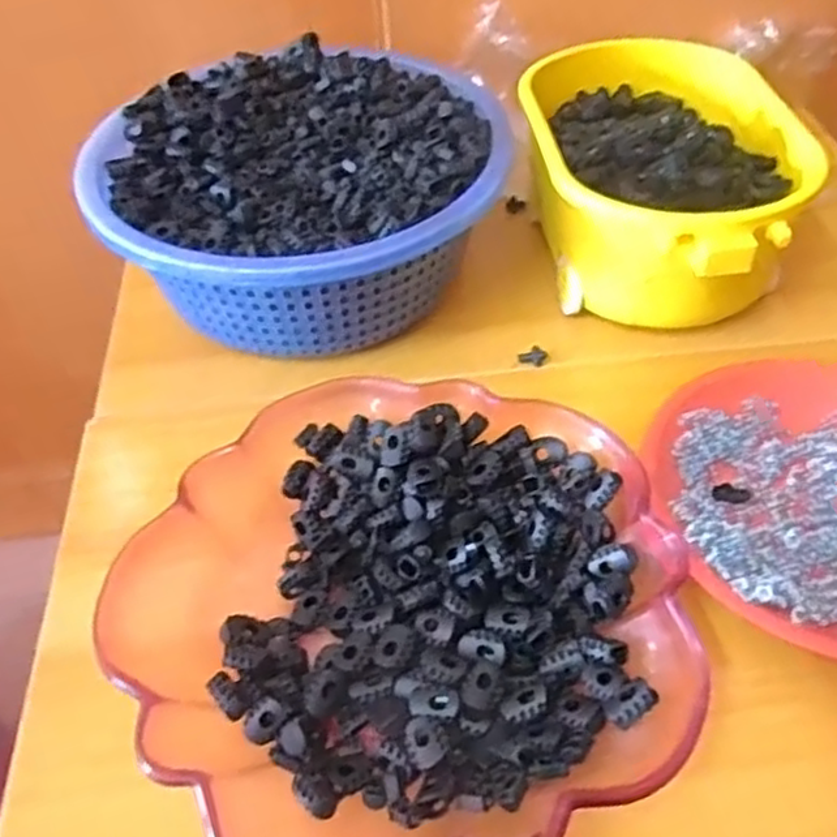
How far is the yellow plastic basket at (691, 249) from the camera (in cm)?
58.9
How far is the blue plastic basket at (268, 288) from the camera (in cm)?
57.8
